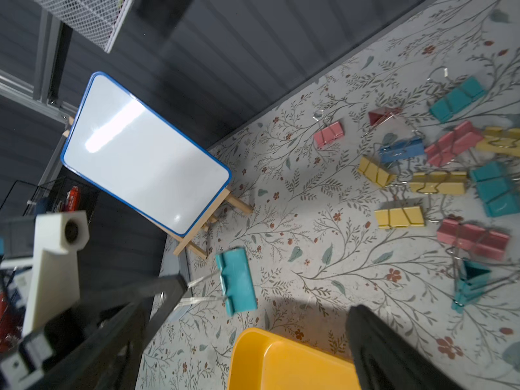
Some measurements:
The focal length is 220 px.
- If you subtract the horizontal image position of the yellow binder clip at (401,217) from that of the teal binder clip at (236,283), measured from the left edge, is the result positive?
- No
- Suppose the lens is sharp at the distance of the teal binder clip at (236,283). Is the yellow binder clip at (401,217) blurry from being behind the focus or in front of the focus?
- Behind the focus
- With the origin at the yellow binder clip at (401,217) and x increasing to the right in the image, is the teal binder clip at (236,283)'s x coordinate negative or positive?
- Negative
